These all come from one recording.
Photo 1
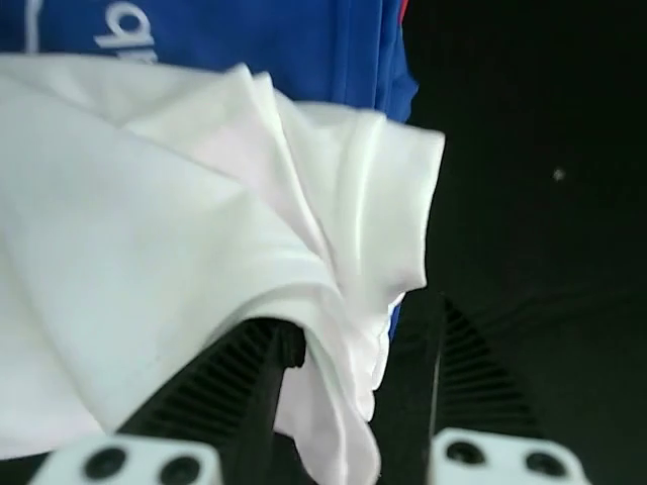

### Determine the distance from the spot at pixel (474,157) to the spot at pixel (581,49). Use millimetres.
86

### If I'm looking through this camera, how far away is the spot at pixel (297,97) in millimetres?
158

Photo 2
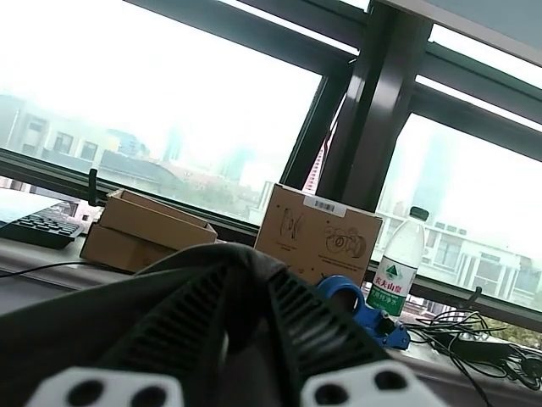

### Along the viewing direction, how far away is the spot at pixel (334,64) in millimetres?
802

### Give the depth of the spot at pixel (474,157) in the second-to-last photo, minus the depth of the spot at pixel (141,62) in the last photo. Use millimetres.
-605

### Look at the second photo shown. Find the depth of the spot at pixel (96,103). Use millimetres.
847

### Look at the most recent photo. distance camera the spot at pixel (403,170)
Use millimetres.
868

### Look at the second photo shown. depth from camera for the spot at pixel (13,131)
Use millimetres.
837

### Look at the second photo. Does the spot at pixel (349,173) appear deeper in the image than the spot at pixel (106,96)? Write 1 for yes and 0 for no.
0

